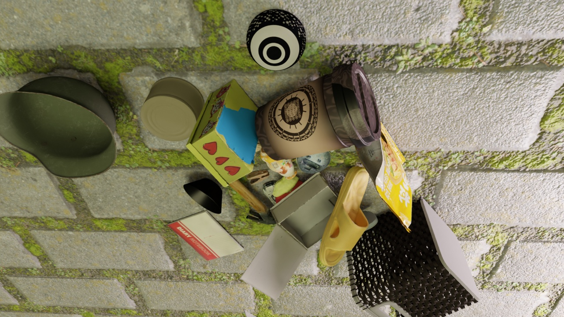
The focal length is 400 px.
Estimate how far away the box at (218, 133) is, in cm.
84.1
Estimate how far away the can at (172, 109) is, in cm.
91.2
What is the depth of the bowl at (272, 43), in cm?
79.3
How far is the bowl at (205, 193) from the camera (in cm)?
108.8
